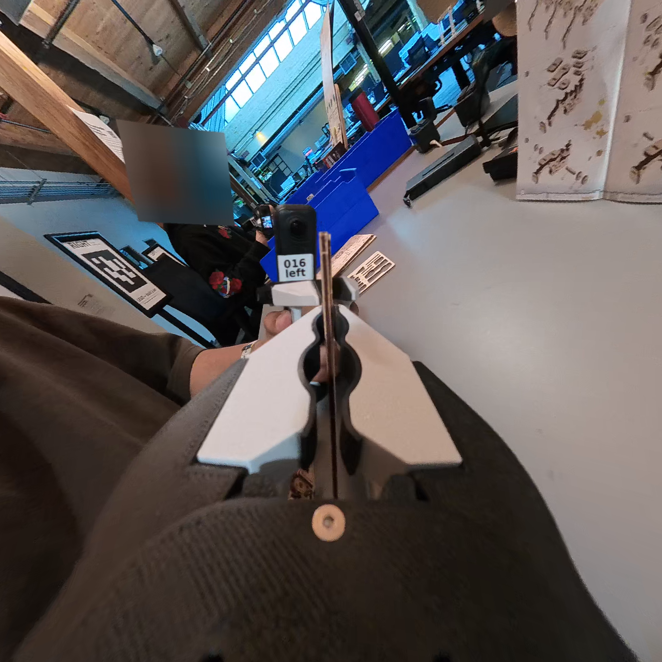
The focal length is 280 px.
Operator: What's the camera's distance to the spot at 116,601 (mm)?
Robot: 41 mm.
Operator: Determine whether the matching sticker at 294,267 is located at a distance greater than 200 mm from the camera. (yes/no)
Robot: Yes.
Operator: Could you estimate how far the spot at 365,85 is from the camera (mm)?
Robot: 4907 mm.
